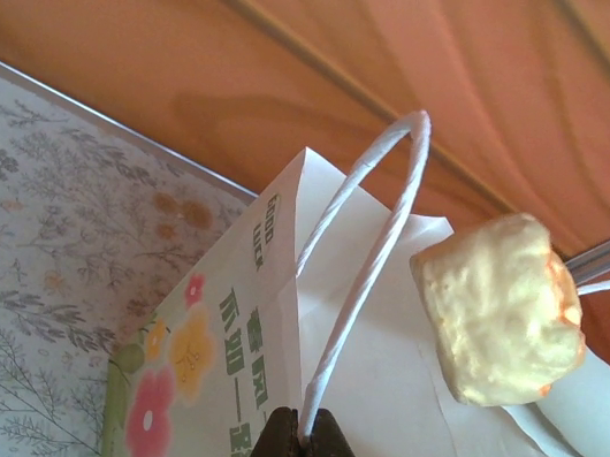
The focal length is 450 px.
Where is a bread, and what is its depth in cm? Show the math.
Position in the image: (496, 290)
Edge pixels: (478, 228), (531, 401)
Apparent size = √((531 - 478)² + (401 - 228)²) = 181 px
Actual size ≈ 5.5 cm
Depth = focal length × actual size / apparent size = 450 × 5.5 / 181 = 13.7 cm
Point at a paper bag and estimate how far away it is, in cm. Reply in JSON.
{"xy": [228, 351], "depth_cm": 20.4}
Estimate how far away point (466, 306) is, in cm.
13.8
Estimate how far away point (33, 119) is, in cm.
44.1
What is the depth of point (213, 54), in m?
0.48
